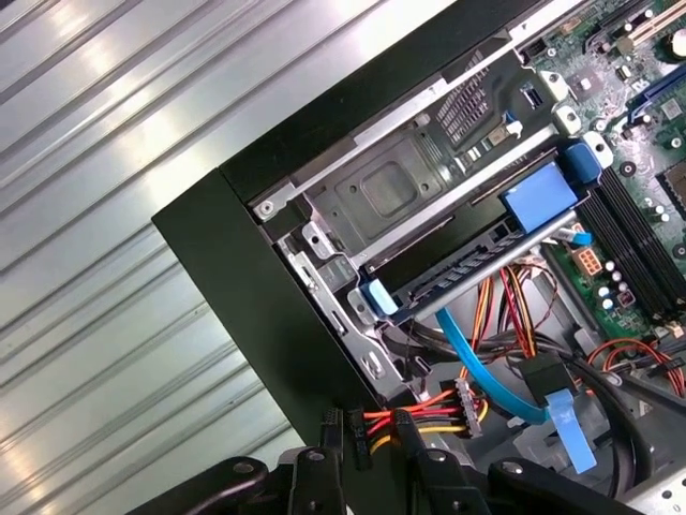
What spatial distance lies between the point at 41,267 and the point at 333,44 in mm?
308

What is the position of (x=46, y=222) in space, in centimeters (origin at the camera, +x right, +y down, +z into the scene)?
(-25.1, -3.5, 35.5)

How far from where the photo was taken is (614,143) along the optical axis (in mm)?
319

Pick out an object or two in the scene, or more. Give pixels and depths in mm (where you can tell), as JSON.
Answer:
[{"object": "power connector", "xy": [355, 427], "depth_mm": 163}, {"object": "red-yellow power cable", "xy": [430, 414]}]

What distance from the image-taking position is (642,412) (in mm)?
274

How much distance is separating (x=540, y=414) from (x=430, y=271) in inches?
3.07

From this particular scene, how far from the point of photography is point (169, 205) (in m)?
0.173

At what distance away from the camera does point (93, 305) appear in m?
0.356

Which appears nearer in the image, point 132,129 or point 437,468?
point 437,468

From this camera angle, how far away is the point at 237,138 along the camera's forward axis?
0.348 m

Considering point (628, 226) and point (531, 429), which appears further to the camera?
point (628, 226)

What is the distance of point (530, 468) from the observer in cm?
10.4

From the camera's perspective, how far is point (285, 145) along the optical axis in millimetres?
170

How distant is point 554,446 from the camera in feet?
0.940

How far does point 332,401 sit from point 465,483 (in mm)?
84

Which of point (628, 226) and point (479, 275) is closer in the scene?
point (479, 275)

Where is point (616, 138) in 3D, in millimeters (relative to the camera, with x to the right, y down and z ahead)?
(208, -95, 319)
